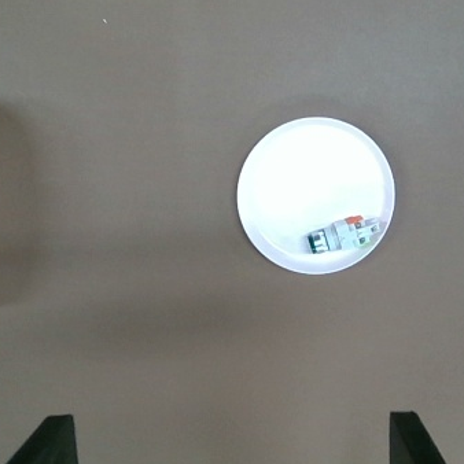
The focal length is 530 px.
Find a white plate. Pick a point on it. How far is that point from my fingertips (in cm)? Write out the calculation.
Where the fingertips would meet: pixel (232, 423), depth ≈ 16.4 cm
White plate: pixel (315, 173), depth ≈ 63.2 cm
Ahead = object depth - fingertip depth = 63.2 - 16.4 = 46.8 cm
Right of the fingertips ≈ 6.7 cm
Down from the fingertips ≈ -12.7 cm
Straight-line distance = √(ahead² + right² + down²) = √(46.8² + 6.7² + (-12.7)²) = 49.0 cm
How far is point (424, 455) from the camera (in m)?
0.122
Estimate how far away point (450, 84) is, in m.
0.614
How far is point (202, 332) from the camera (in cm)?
67.5
